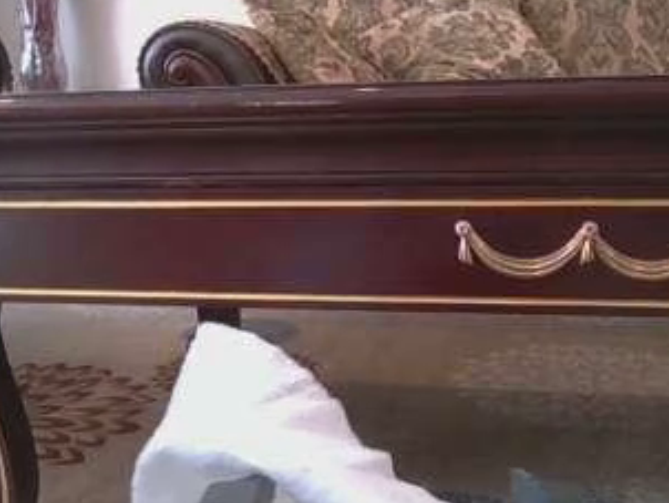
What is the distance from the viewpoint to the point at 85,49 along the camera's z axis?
306.8 cm

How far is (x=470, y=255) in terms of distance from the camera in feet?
2.602

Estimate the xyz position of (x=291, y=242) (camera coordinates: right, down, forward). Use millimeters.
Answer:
(-41, -8, 828)

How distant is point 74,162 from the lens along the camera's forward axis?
85.4 centimetres

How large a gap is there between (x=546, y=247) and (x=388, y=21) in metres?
1.733

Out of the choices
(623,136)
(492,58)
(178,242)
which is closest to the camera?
(623,136)

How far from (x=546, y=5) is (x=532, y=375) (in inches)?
50.22

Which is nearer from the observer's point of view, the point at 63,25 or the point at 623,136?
the point at 623,136

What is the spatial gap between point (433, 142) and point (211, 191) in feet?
0.709

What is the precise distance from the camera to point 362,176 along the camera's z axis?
0.798 m

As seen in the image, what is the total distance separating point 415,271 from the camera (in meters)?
0.808

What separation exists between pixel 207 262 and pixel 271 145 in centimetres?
13.5

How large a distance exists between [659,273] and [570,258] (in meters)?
0.078

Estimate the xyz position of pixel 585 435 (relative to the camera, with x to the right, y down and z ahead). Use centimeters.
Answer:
(36.9, 27.1, 125.2)

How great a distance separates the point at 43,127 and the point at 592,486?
78.4 centimetres

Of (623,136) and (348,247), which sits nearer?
(623,136)

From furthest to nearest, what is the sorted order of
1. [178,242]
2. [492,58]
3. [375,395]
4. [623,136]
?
[492,58] > [375,395] > [178,242] > [623,136]

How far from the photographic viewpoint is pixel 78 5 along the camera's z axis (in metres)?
3.041

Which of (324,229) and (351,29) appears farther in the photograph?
(351,29)

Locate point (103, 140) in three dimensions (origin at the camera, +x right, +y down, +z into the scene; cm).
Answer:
(-22.0, -10.5, 83.8)

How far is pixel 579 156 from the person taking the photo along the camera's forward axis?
29.54 inches

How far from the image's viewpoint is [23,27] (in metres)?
2.894

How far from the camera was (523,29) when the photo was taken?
7.590ft
